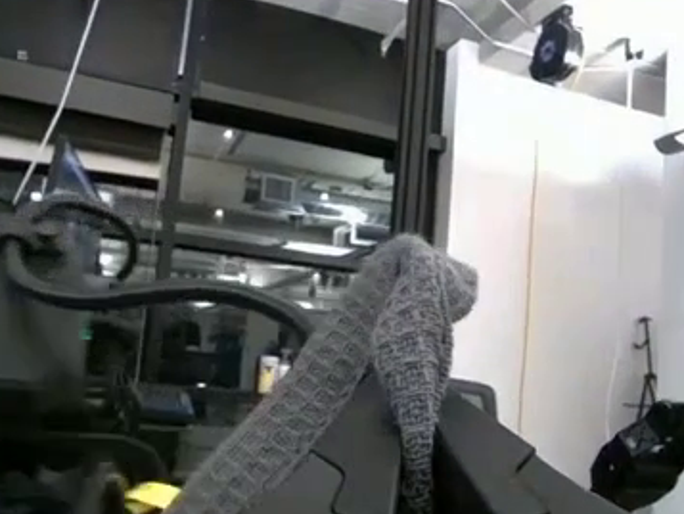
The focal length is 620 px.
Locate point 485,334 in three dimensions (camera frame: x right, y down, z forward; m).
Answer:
(0.780, 0.426, 3.377)

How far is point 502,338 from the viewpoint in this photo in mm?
3395

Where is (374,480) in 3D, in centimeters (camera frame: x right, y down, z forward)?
(0.3, 2.4, 6.5)

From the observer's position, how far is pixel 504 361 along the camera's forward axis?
11.055ft

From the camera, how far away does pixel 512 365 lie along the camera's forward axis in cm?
337.9

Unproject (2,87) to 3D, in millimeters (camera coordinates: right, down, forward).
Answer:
(-1952, -972, 3562)

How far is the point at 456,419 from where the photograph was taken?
0.269 feet

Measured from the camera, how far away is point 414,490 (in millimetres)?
81

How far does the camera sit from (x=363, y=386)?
0.312 ft

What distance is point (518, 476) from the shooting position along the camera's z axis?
0.065 m

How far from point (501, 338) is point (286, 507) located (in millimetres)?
3475

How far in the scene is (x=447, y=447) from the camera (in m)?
0.075

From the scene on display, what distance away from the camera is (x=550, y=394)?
340.5cm
